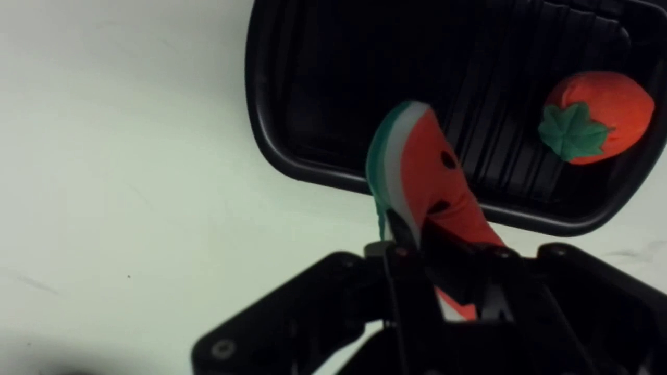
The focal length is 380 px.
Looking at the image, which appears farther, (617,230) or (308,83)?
(617,230)

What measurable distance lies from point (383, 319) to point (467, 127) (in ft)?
0.562

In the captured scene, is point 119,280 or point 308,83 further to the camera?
point 119,280

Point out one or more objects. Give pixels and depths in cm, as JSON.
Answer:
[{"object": "watermelon slice", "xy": [430, 161], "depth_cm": 16.7}, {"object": "tray", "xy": [312, 174], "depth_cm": 23.5}, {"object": "toy strawberry", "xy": [615, 117], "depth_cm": 20.5}]

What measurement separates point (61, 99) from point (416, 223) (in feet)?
0.787

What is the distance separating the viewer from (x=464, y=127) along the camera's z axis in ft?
0.837

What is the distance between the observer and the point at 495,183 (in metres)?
0.264

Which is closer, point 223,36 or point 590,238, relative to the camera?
point 223,36

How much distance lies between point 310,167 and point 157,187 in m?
0.113

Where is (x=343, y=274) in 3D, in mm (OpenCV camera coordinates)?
(2, 26, 114)

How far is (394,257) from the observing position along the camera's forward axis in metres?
0.124

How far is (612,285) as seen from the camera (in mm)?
107

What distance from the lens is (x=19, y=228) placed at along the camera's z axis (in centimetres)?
27.0

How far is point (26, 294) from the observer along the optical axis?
28.4 centimetres

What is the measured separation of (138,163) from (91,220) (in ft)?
0.183

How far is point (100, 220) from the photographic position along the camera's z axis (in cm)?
27.0

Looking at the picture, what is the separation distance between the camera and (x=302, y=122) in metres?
0.252

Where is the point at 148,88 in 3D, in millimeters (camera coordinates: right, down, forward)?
(-121, -65, 247)
